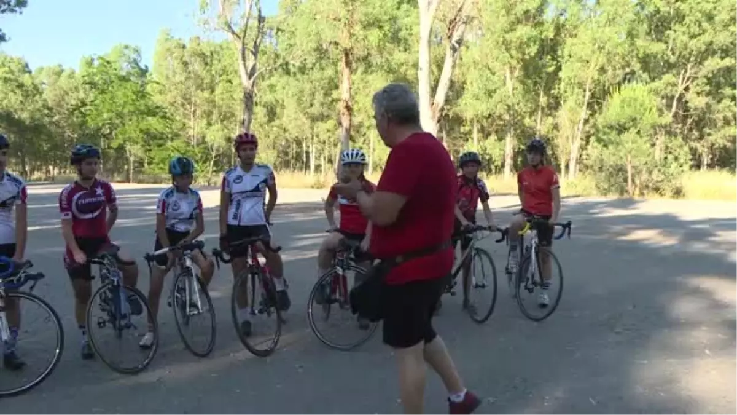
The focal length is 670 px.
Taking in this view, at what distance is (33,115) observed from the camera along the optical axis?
66688 millimetres

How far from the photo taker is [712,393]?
4980 millimetres

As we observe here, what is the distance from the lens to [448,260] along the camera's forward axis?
3812mm

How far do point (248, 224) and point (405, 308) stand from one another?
10.6 ft

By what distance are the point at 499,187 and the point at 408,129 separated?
34.0 m

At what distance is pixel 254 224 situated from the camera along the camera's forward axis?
21.6ft

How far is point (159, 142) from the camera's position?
55656 mm

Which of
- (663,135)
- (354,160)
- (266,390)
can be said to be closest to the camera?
(266,390)

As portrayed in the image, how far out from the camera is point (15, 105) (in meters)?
68.9

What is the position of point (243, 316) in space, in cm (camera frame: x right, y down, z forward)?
(-117, 102, 625)

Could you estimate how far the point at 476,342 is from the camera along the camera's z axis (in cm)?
639

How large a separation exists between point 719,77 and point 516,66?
16789 mm

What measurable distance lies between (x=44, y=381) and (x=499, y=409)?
352 cm

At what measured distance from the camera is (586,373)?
5.46 metres

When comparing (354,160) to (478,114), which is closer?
(354,160)

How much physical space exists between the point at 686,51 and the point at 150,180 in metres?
43.8

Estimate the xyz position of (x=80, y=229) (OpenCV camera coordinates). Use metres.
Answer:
(-2.49, 0.19, 5.77)

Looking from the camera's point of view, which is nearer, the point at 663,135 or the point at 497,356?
the point at 497,356

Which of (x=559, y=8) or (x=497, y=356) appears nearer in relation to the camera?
(x=497, y=356)

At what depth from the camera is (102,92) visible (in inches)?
2242

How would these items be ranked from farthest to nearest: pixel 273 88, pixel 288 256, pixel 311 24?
pixel 273 88, pixel 311 24, pixel 288 256

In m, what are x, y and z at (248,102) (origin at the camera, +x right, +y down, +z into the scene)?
(-4.45, -3.89, 24.73)

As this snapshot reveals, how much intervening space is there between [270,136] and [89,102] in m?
16.5
